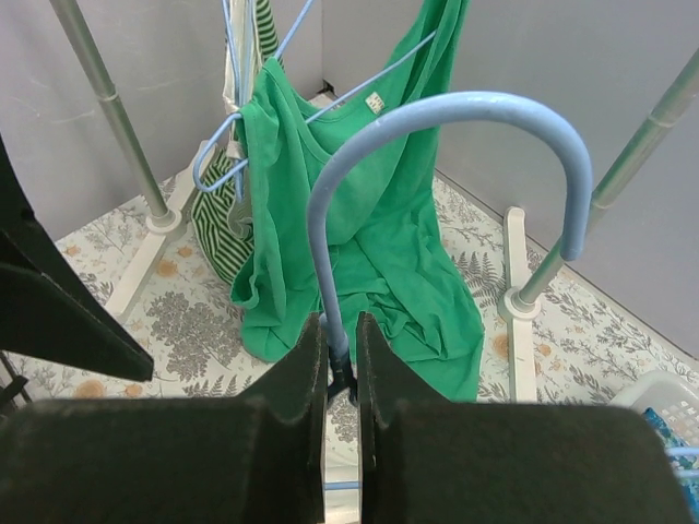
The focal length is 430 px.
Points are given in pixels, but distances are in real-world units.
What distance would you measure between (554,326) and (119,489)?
0.704 metres

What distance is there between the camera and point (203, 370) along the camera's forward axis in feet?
1.903

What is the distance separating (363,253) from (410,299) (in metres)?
0.110

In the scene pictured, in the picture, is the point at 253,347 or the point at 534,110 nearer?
the point at 534,110

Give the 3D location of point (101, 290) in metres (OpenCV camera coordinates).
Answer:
(-0.369, 0.036, 0.631)

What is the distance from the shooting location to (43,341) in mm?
171

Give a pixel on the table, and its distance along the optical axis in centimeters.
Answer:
(612, 338), 64.4 centimeters

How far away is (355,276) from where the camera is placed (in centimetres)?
62.6

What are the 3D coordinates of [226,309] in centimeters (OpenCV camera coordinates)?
(-18.1, 6.3, 62.9)

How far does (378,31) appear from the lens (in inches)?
29.21

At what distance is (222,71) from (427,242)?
46.4cm

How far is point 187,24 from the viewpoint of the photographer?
64.4 cm

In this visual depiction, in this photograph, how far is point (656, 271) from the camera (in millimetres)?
620

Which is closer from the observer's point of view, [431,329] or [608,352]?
[431,329]

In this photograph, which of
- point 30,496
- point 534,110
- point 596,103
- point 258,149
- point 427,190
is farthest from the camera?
point 427,190

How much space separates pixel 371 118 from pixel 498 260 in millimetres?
375

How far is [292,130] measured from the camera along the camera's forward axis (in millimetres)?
327

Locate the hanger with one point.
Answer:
[459, 104]

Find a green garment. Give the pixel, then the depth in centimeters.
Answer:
(382, 240), 68.5 centimeters

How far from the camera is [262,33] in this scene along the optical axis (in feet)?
1.646
